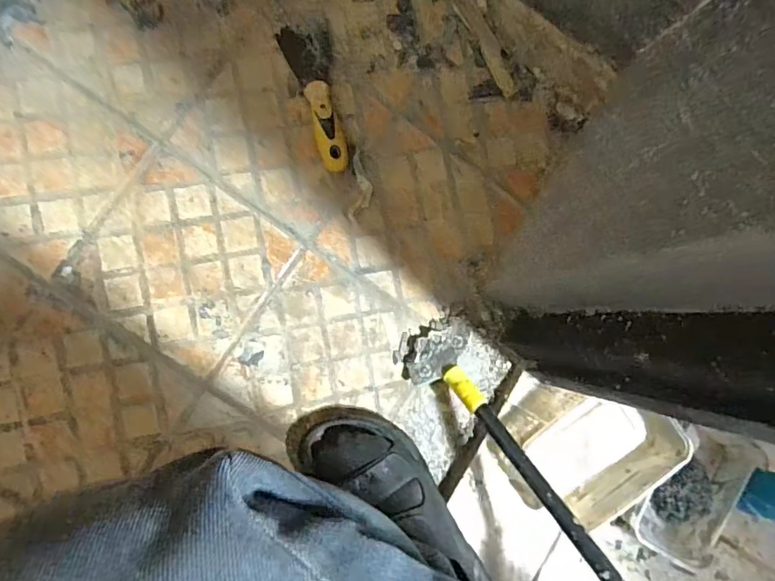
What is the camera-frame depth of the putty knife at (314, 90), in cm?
59.7
